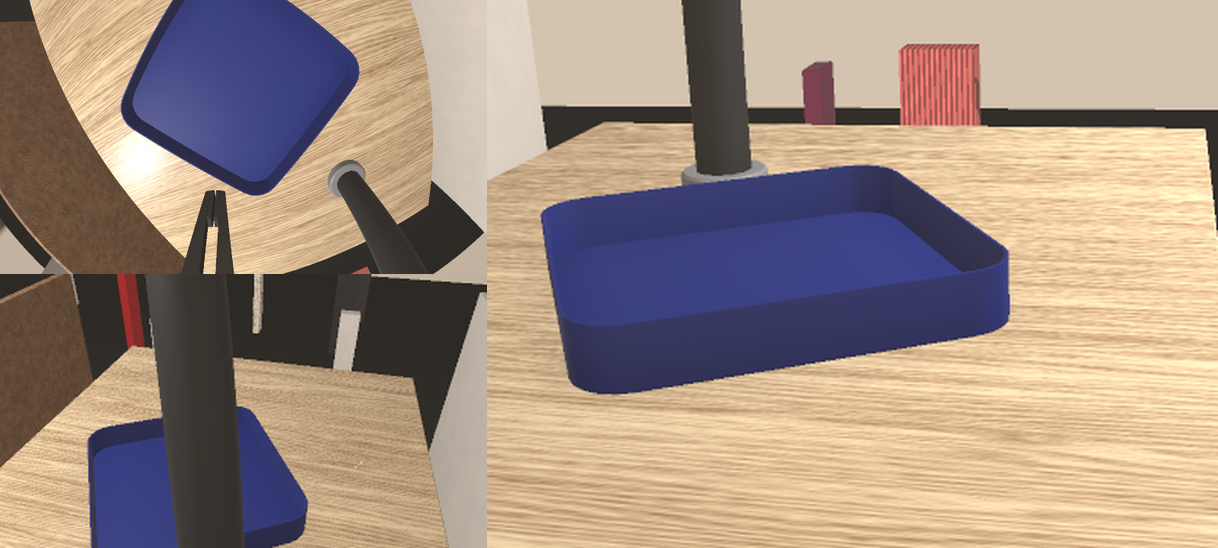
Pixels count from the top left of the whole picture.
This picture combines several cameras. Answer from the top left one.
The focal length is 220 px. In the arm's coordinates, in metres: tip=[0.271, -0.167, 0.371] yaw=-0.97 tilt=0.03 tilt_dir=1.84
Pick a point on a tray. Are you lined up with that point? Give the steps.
Tray: at (238, 87)
Where the gripper would land: (233, 89)
Gap right in the picture: about 0.009 m
Gap up in the picture: about 0.004 m
Picture right, in the arm's axes = (cos(yaw), sin(yaw)) = (cos(-0.97), sin(-0.97)) = (0.565, -0.825)
Picture up, in the arm's axes = (-sin(yaw), cos(yaw)) = (0.825, 0.565)
Move = gap right * picture right + gap up * picture up = 0.009 * (0.565, -0.825) + 0.004 * (0.825, 0.565) = (0.008, -0.005) m
Target = tip + move = (0.271, -0.167) + (0.008, -0.005) = (0.279, -0.172) m
Length of the move = sqrt(0.008^2 + (-0.005)^2) = 0.009 m
Lined up (within 0.02 m)? 0.009 < 0.02, so yes
